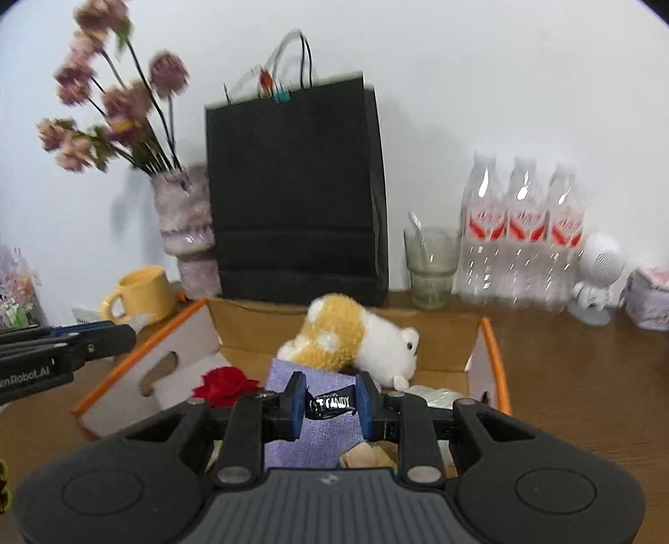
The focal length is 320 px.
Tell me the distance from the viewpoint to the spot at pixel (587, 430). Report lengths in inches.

8.4

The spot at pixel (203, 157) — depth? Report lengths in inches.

22.7

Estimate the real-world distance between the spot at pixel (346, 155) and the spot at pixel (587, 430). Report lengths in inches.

16.1

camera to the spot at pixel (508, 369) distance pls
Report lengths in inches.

12.7

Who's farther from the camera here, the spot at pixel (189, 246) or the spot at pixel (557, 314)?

spot at pixel (189, 246)

